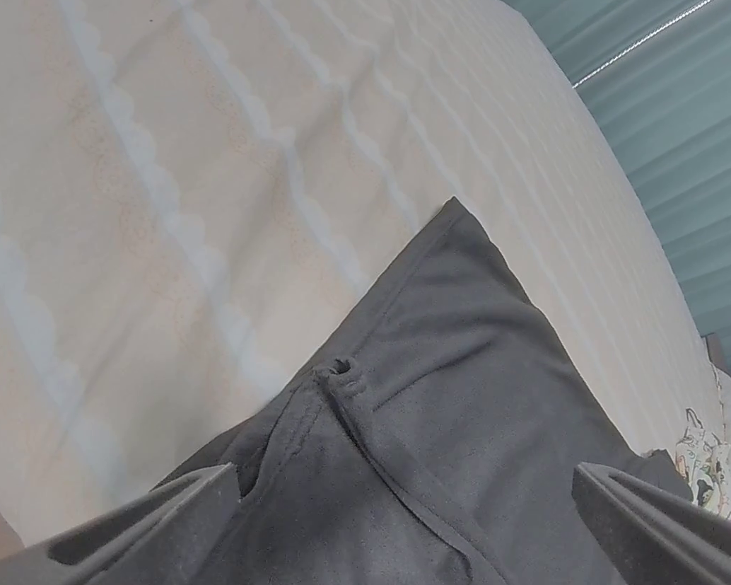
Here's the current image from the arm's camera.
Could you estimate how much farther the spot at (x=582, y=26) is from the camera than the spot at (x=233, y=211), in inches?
36.0 inches

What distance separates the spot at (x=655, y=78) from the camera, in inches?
40.1 inches

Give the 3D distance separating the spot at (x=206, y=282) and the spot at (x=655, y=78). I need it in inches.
65.2 inches

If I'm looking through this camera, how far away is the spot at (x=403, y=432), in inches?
7.3 inches

